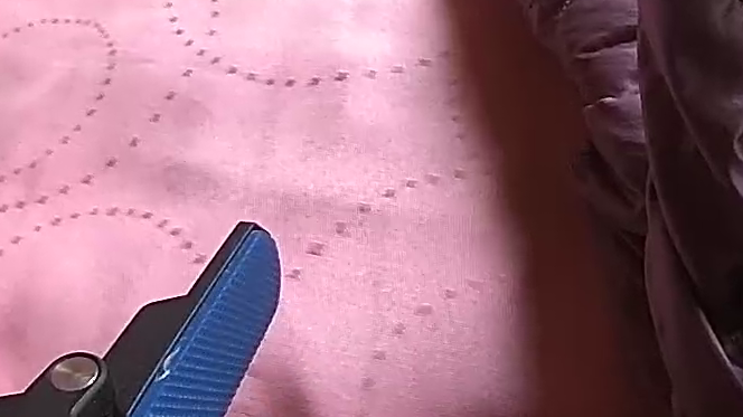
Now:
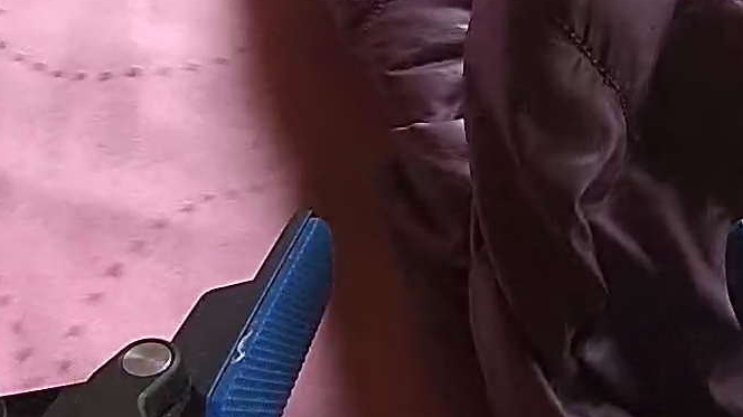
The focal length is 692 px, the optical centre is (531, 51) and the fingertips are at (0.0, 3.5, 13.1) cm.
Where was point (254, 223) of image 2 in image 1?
[452, 206]
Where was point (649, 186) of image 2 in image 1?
out of view
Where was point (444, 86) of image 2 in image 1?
[632, 64]
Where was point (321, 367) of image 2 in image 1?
[506, 337]
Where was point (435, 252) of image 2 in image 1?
[622, 220]
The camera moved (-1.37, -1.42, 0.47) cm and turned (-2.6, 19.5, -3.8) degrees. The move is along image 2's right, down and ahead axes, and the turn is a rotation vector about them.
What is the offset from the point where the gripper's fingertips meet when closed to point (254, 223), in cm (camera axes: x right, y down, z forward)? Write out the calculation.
Match in image 1: (452, 206)
Lens distortion: too large to triangulate
Depth: about 17.0 cm
Right of the camera: about -7.4 cm
Down from the camera: about 4.6 cm
From the fingertips = (right, down, depth) - fingertips = (-7.4, 4.6, 17.0) - (0.0, 3.5, 13.1) = (-7.4, 1.1, 3.9) cm
Between the fingers? no
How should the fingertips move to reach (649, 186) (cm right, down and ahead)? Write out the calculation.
Match in image 1: out of view, so can't triangulate
Depth: about 12.7 cm
Right of the camera = (x - centre x) * depth / focal length = (649 - 531) * 12.7 / 692 = 2.2 cm
Down from the camera = (y - centre y) * depth / focal length = (186 - 51) * 12.7 / 692 = 2.5 cm
From the fingertips = (right, down, depth) - fingertips = (2.2, 2.5, 12.7) - (0.0, 3.5, 13.1) = (2.2, -1.0, -0.4) cm
Between the fingers? maybe
